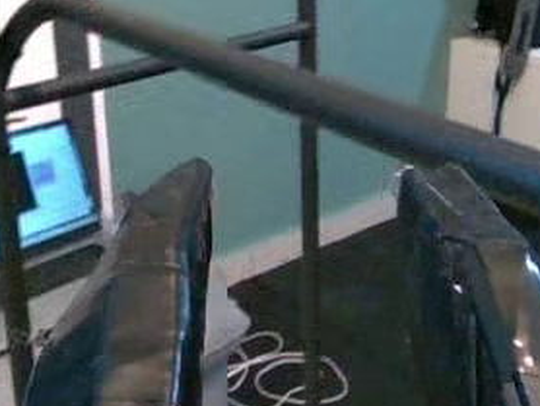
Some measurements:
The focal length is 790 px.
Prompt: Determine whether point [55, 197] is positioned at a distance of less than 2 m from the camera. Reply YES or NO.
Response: YES

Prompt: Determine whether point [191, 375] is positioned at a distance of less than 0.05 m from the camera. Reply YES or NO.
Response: NO

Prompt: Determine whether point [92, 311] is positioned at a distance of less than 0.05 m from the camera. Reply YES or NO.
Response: NO

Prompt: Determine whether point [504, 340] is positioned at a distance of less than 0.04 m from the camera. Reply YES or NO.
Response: NO

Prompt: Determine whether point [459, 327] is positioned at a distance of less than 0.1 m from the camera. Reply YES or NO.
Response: YES

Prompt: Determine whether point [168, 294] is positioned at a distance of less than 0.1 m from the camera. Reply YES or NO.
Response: YES

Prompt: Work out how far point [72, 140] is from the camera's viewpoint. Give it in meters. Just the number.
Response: 1.177

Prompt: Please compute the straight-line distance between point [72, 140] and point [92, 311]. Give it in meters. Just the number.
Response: 1.141

